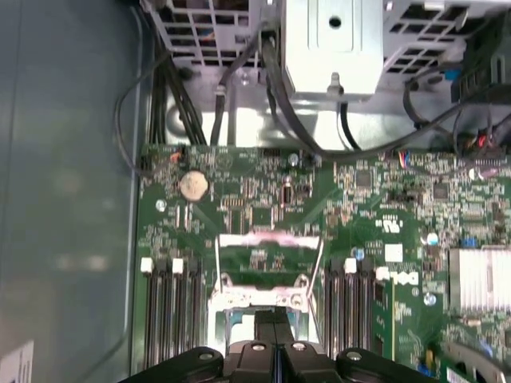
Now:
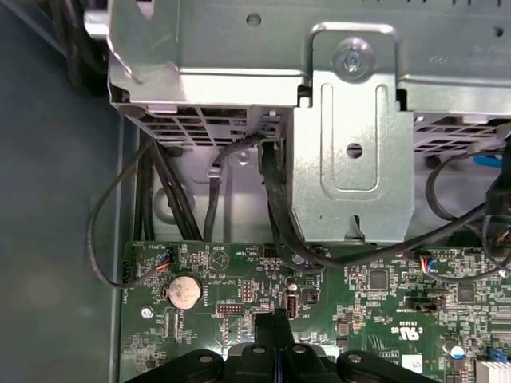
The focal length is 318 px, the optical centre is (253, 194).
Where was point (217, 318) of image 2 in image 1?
[222, 211]
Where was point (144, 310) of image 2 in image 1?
[158, 203]
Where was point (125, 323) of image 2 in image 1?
[141, 215]
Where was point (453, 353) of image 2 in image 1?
[428, 239]
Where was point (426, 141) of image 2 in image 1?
[402, 51]
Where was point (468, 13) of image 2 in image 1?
out of view
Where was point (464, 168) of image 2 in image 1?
[437, 90]
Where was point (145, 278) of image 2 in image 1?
[160, 169]
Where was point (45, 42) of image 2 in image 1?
out of view
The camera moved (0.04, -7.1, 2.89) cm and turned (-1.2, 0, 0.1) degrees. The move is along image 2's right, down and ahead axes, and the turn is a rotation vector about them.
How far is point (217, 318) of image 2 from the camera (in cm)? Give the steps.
In image 1: (222, 211)
Lens distortion: small
With the camera's turn undone = (222, 211) rotated by (1.2, 0, -0.1) degrees = (222, 204)
Parallax in y = 204 - 318 = -114 px
Pixels from centre = 204 - 194 = 10 px
Depth = (focal length · move down - pixels from centre · move ahead) / parallax = (318 · (-7.1) - 10 · 2.89) / (-114) = (-2257.8 - 28.9) / (-114) = -2286.7 / (-114) = 20.1 cm
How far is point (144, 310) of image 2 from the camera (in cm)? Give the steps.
In image 1: (158, 203)
Lens distortion: small
With the camera's turn undone = (158, 203) rotated by (1.2, 0, -0.1) degrees = (158, 197)
Parallax in y = 197 - 310 = -113 px
Pixels from centre = 197 - 194 = 3 px
Depth = (focal length · move down - pixels from centre · move ahead) / parallax = (318 · (-7.1) - 3 · 2.89) / (-113) = (-2257.8 - 8.67) / (-113) = -2266.47 / (-113) = 20.1 cm
